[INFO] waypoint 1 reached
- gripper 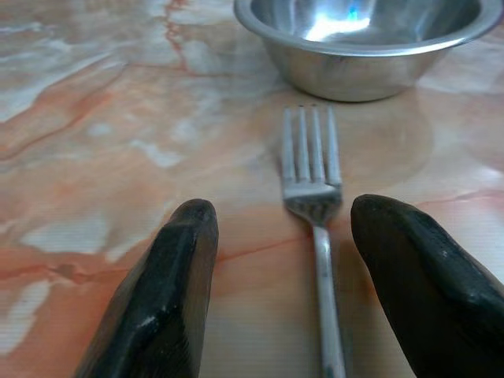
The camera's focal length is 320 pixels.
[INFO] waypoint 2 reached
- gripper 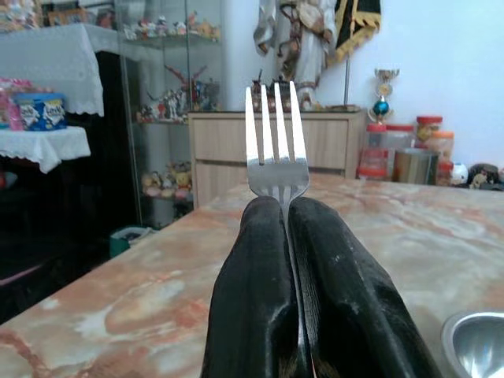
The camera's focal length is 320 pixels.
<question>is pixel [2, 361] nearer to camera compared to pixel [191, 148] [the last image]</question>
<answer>Yep</answer>
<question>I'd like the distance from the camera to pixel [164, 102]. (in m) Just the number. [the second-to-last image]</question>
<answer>0.178</answer>
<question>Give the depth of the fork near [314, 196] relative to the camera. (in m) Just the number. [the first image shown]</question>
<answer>0.121</answer>
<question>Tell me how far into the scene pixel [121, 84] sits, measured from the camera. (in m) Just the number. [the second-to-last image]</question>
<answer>0.194</answer>
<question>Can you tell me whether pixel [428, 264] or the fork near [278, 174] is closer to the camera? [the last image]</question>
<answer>fork near [278, 174]</answer>
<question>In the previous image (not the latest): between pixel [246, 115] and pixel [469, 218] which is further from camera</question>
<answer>pixel [246, 115]</answer>
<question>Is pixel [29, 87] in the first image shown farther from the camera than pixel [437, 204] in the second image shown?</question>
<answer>Nope</answer>
